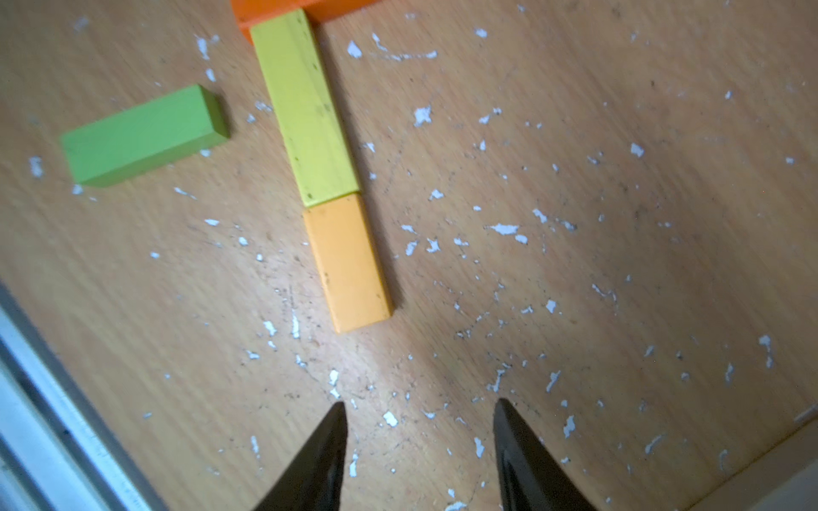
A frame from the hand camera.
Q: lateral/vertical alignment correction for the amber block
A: 3.1 cm to the left and 2.1 cm up.
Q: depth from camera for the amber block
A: 14.0 cm.
